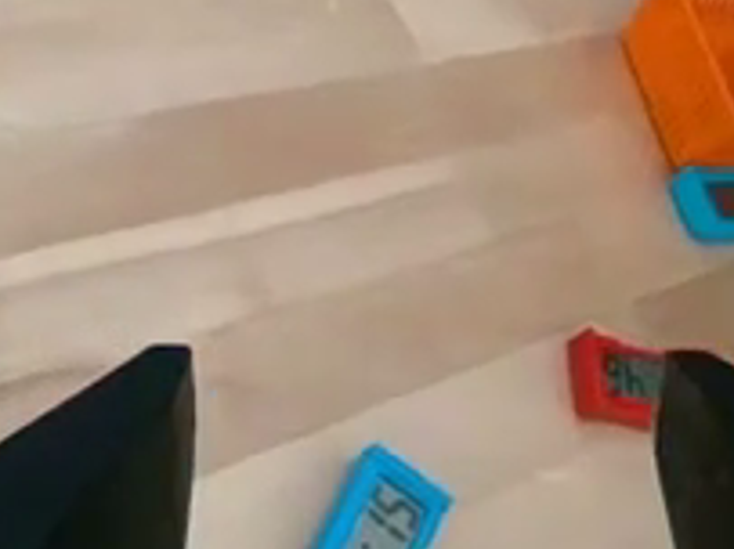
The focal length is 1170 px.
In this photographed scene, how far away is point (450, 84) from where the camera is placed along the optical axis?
1.816ft

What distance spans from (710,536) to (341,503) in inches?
12.59

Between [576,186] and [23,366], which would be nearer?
[23,366]

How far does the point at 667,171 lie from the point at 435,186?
15.2 cm

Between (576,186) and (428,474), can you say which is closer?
(428,474)

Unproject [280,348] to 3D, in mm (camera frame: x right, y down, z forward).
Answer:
(-33, 27, 438)

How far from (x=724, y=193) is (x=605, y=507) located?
0.20 metres

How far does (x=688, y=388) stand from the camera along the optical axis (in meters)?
0.10

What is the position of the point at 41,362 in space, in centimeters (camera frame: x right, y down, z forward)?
(-10.9, 2.9, 38.8)

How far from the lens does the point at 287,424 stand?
1.394ft

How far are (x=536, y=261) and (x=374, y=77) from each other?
11.1 centimetres

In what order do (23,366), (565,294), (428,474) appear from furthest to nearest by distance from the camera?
(565,294)
(428,474)
(23,366)

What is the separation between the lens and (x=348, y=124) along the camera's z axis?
0.51 meters

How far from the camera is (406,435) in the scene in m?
0.45

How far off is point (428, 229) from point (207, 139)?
0.10 meters

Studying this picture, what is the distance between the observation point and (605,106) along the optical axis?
605mm

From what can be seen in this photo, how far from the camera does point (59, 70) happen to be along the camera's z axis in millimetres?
445

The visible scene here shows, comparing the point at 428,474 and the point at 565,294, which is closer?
the point at 428,474

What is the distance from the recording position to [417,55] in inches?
21.70

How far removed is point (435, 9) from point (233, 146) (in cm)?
15.7

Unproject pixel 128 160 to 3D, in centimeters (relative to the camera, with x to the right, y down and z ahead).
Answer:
(-9.1, -4.4, 44.1)

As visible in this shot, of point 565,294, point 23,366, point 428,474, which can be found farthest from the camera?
point 565,294

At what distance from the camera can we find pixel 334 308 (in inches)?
18.05
